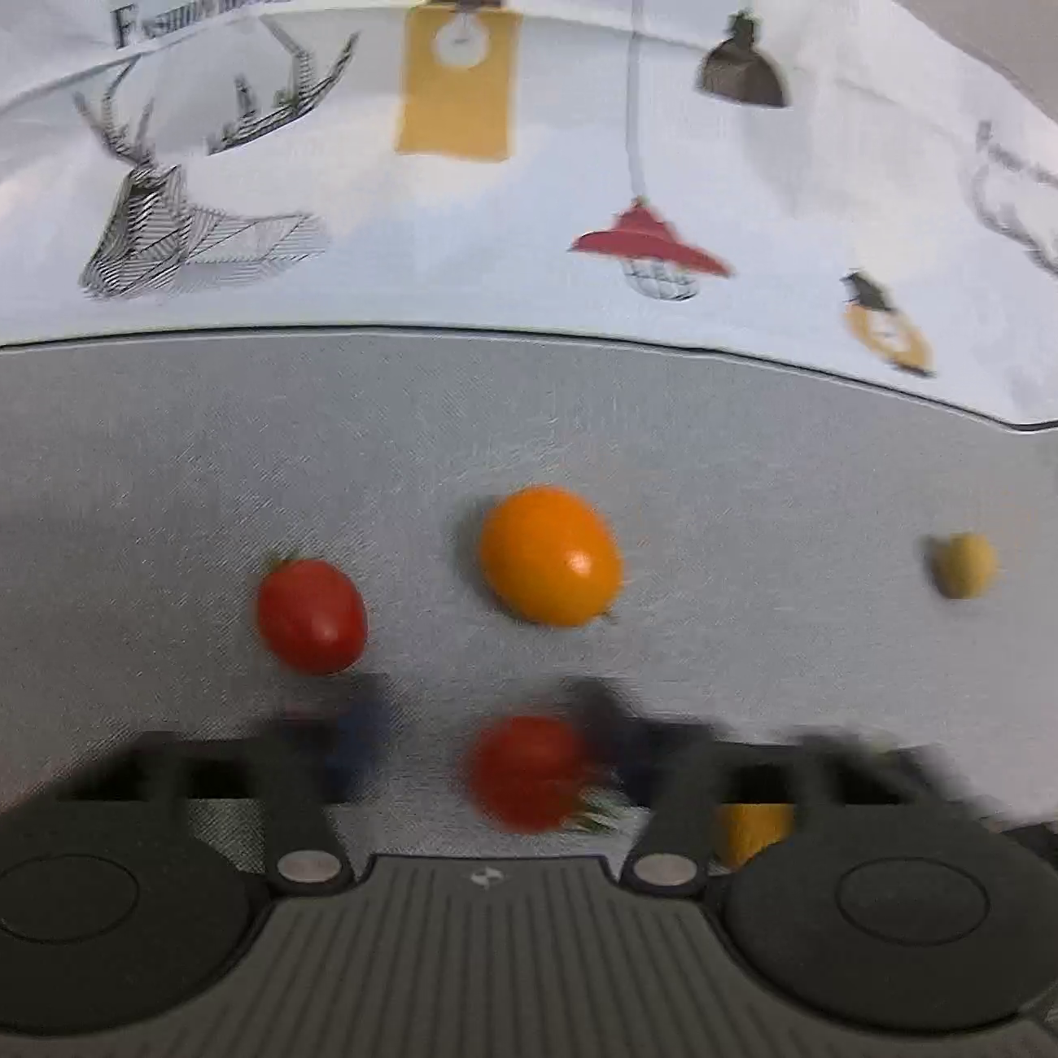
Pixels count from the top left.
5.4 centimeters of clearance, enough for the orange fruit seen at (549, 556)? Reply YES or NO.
YES
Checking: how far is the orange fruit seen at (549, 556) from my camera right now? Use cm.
15.8
